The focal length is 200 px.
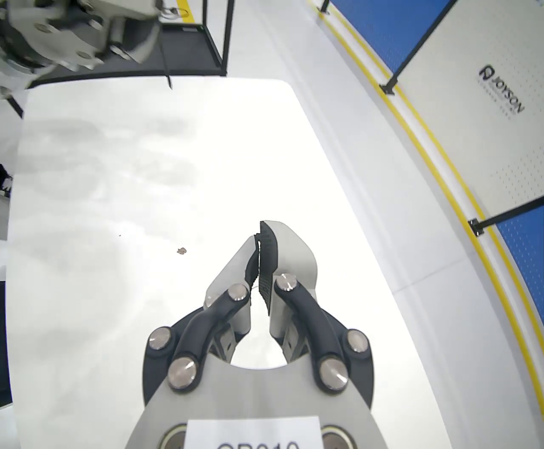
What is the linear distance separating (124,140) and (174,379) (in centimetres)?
42.6

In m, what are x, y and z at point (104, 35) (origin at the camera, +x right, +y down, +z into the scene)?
(-0.118, -0.141, 0.142)

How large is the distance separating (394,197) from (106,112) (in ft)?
4.926

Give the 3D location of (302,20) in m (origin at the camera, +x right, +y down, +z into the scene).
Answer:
(0.407, -2.019, 1.921)

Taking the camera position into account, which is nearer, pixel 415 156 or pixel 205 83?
pixel 205 83

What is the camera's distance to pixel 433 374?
972 millimetres

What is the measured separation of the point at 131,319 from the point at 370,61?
2.477 m

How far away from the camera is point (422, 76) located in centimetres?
144.8

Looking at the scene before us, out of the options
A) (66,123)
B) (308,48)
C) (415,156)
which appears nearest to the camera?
(66,123)

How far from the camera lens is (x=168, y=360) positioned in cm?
6.4

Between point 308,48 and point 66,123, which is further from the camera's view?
point 308,48

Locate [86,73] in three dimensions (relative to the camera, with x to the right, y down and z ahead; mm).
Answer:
(-539, -461, 595)

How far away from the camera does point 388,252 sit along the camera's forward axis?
3.779 ft

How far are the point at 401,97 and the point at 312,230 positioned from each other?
6.486 feet

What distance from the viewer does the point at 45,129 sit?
0.332 metres

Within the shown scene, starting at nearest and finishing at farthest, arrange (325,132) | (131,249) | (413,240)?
(131,249), (413,240), (325,132)

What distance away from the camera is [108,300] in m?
0.273

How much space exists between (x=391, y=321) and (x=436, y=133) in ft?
5.988

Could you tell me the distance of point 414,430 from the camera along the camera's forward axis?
0.957 ft

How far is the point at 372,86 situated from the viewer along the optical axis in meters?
1.732

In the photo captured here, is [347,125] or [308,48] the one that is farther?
[308,48]

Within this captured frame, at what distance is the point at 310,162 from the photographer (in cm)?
45.0

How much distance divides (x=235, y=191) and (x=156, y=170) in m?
0.140
